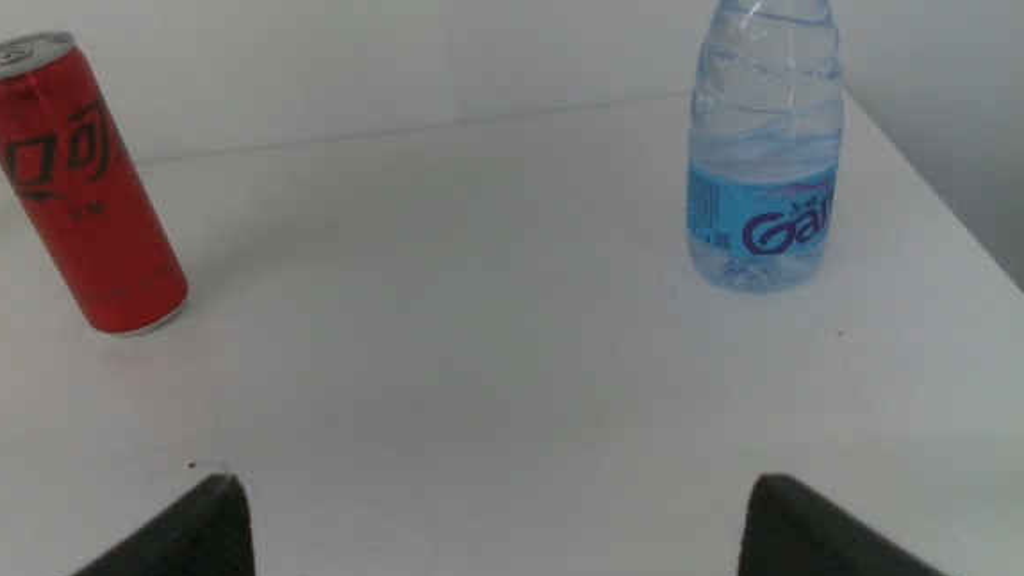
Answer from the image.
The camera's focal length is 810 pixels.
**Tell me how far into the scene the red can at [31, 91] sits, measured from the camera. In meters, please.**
Looks like 0.352 m.

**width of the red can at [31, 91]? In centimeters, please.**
Around 5.3 cm, I'd say.

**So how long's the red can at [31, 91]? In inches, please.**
Estimated 6.1 in.

